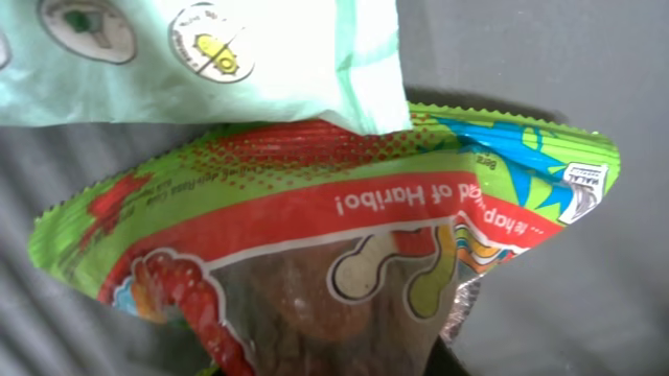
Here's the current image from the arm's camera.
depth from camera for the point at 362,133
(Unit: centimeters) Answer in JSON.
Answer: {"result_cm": 7.5}
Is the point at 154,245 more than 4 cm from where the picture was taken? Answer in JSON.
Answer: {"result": true}
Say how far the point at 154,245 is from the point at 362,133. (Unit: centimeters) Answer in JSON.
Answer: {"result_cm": 5.2}
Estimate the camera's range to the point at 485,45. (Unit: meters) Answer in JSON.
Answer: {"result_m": 0.083}
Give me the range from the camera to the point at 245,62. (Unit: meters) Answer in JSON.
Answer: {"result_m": 0.064}
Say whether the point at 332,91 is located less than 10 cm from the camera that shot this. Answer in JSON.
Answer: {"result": true}
